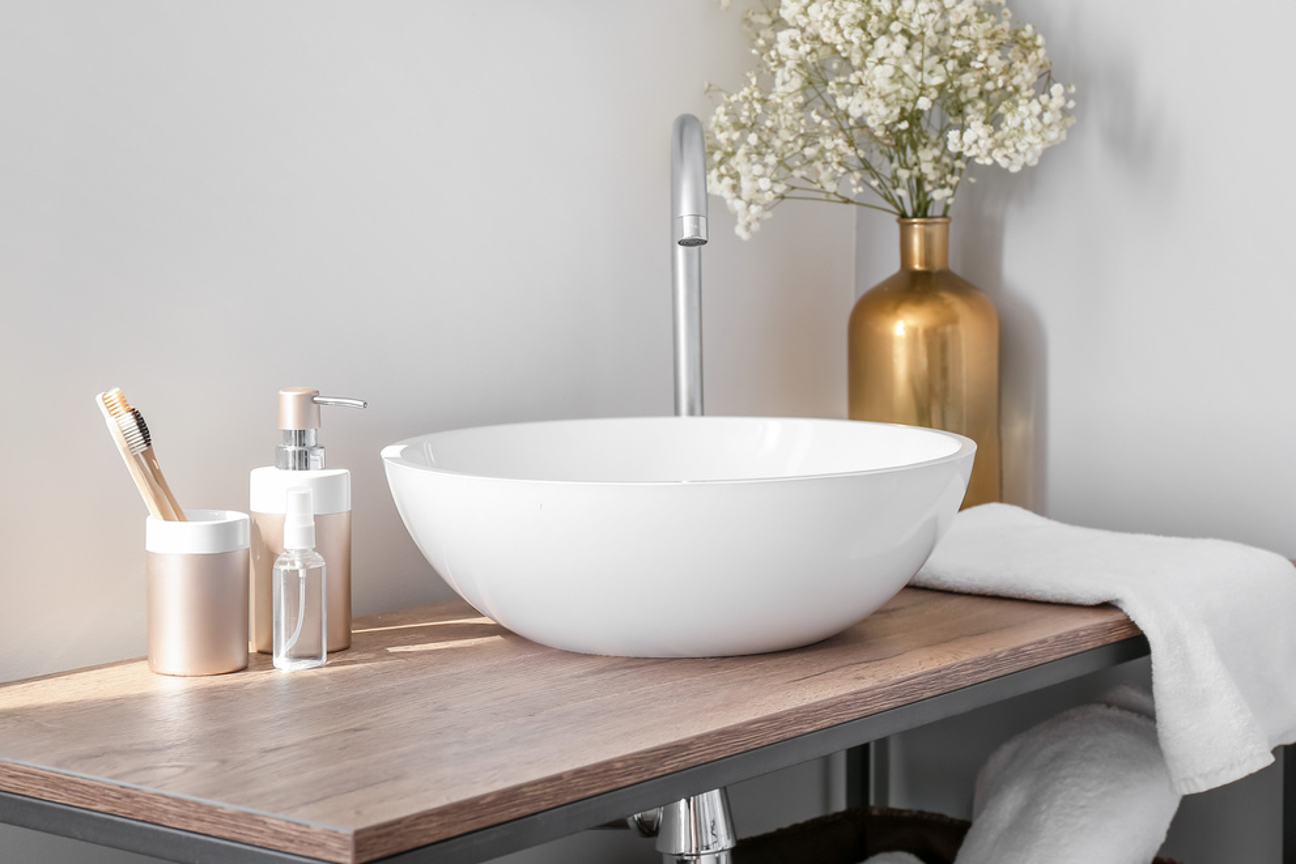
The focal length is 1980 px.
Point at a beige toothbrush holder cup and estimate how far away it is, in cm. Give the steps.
Position in the image: (199, 592)
Opposite edges: (195, 676), (203, 510)
Size in the image = sqrt((203 - 195)^2 + (676 - 510)^2) = 166 px
Physical size ≈ 10.5 cm
Depth = focal length * physical size / size in the image = 1980 * 10.5 / 166 = 125.2 cm
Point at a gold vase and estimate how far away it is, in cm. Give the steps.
Position in the image: (930, 353)
Opposite edges: (901, 217), (972, 506)
Size in the image = sqrt((972 - 901)^2 + (506 - 217)^2) = 298 px
Physical size ≈ 26.1 cm
Depth = focal length * physical size / size in the image = 1980 * 26.1 / 298 = 173.4 cm
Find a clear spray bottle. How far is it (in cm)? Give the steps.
Position in the image: (298, 591)
Opposite edges: (297, 669), (298, 486)
Size in the image = sqrt((298 - 297)^2 + (669 - 486)^2) = 183 px
Physical size ≈ 11.8 cm
Depth = focal length * physical size / size in the image = 1980 * 11.8 / 183 = 127.7 cm
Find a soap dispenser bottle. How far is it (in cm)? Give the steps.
Position in the image: (324, 514)
Opposite edges: (304, 388), (327, 647)
Size in the image = sqrt((327 - 304)^2 + (647 - 388)^2) = 260 px
Physical size ≈ 17.3 cm
Depth = focal length * physical size / size in the image = 1980 * 17.3 / 260 = 131.7 cm
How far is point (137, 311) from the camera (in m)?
1.360
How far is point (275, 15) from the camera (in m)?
1.441
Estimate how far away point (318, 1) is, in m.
1.472
